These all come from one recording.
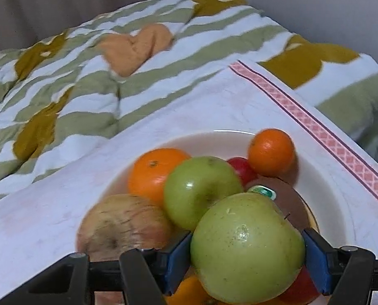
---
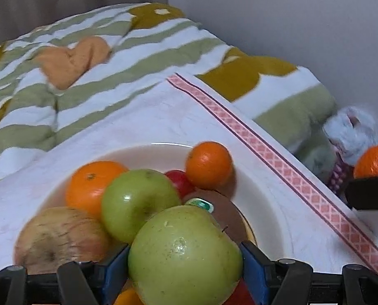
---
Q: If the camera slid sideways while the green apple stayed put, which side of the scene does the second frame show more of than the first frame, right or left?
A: Right.
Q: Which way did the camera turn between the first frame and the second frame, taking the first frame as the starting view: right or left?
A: Right.
